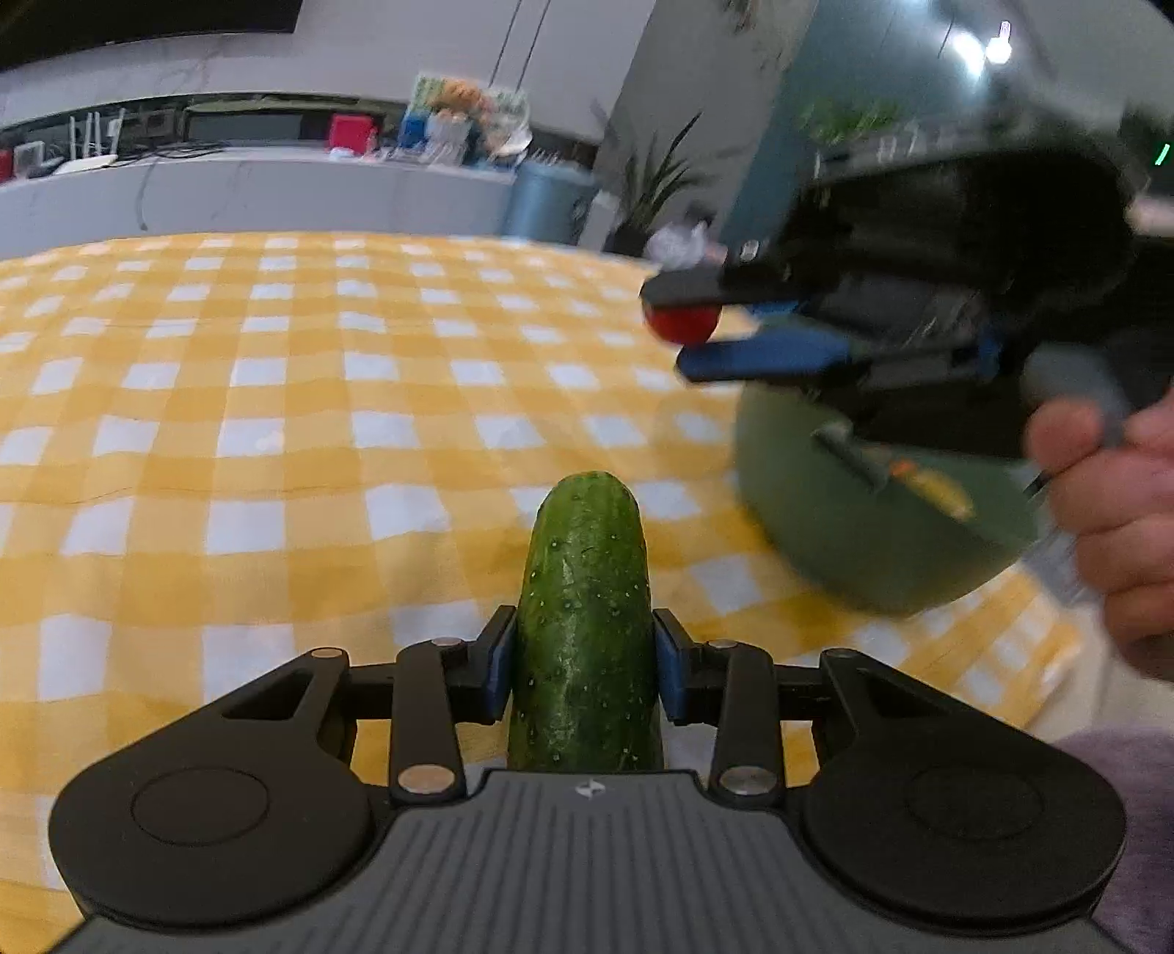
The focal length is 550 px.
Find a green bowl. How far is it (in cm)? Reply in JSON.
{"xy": [862, 534], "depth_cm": 20.9}
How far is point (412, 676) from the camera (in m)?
0.089
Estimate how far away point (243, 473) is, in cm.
19.3
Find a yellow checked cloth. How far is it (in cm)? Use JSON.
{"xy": [263, 448], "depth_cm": 20.7}
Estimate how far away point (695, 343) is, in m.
0.185
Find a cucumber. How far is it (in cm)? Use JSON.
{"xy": [585, 654], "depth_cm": 11.8}
